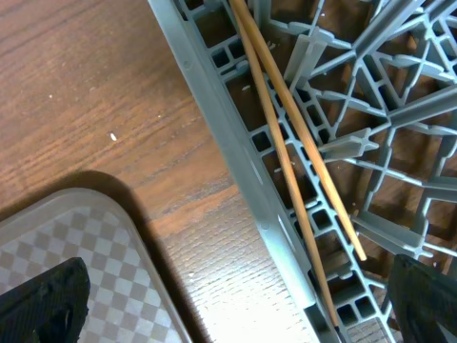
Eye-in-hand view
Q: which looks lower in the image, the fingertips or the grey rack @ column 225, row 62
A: the fingertips
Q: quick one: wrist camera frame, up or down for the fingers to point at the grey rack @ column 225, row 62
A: up
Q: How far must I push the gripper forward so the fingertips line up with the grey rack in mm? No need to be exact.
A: 163
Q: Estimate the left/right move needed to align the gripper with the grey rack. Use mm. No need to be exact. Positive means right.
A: -6
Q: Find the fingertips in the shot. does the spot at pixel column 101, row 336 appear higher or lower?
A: lower
